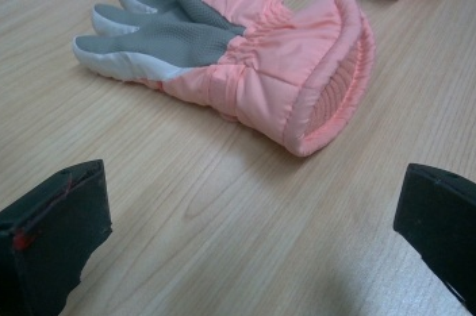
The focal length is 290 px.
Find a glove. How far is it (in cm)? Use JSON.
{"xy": [250, 58], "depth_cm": 15.1}
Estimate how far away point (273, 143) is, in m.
0.161
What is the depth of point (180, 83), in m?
0.174
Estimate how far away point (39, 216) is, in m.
0.061
